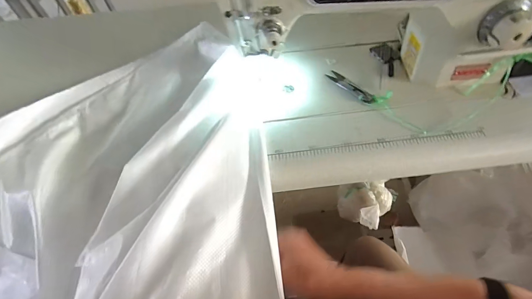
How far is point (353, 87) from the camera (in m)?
0.482
